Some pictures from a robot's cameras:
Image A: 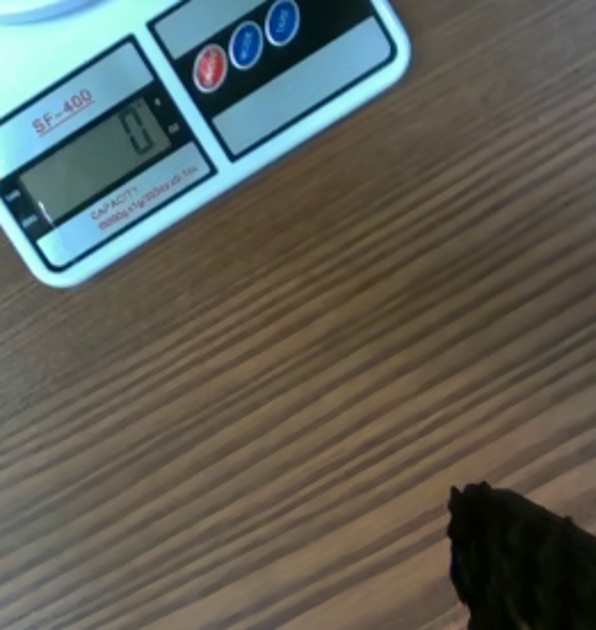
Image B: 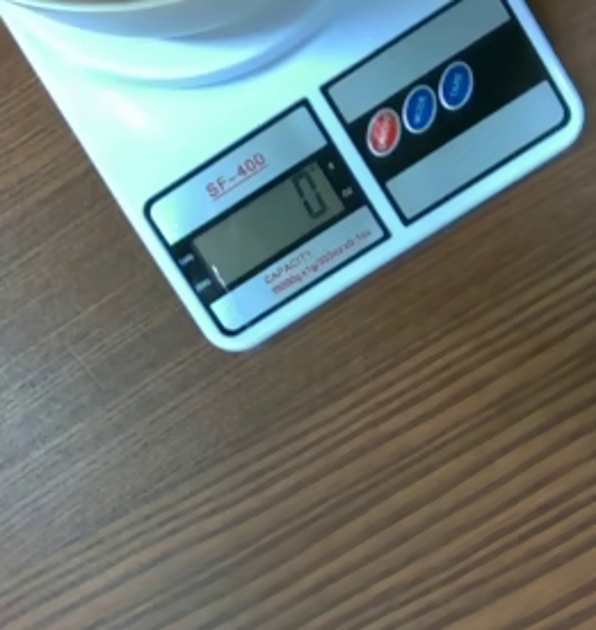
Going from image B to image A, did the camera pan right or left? right
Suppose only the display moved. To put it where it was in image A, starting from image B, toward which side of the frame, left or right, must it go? left
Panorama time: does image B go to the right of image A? no
